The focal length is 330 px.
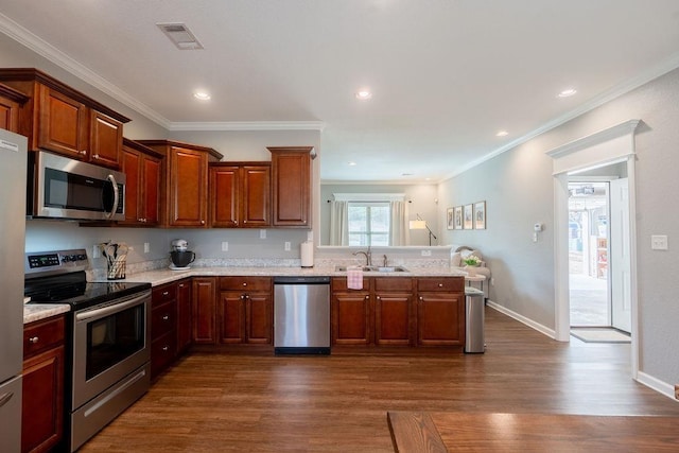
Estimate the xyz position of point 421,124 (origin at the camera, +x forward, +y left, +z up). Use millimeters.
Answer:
(4266, -1052, 1304)

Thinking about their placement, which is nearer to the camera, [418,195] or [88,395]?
[88,395]

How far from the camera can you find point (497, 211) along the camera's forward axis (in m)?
5.62

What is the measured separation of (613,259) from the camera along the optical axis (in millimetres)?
4652

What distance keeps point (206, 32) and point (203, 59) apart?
16.0 inches

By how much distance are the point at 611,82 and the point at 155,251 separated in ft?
16.2

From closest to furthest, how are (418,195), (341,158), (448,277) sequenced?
(448,277)
(341,158)
(418,195)

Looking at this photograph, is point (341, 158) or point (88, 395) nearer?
point (88, 395)

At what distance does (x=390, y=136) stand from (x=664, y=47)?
2.88 meters

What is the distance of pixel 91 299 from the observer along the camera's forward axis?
2062mm

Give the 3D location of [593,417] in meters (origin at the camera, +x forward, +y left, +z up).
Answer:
(0.91, -0.70, -0.52)

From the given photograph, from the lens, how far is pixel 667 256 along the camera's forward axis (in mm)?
2689

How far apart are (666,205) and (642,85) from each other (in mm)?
1082

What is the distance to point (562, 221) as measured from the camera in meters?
4.00

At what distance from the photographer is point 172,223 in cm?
357

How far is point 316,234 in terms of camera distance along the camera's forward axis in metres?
4.21

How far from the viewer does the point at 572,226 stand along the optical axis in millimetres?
6562

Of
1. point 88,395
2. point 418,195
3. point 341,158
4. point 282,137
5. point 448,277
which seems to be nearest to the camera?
point 88,395

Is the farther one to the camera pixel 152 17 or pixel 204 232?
pixel 204 232

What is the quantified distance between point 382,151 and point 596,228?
4044mm

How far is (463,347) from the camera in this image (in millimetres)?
3602

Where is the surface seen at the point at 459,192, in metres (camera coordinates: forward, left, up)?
(7.43, -2.69, 0.76)

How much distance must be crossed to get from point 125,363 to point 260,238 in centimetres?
207
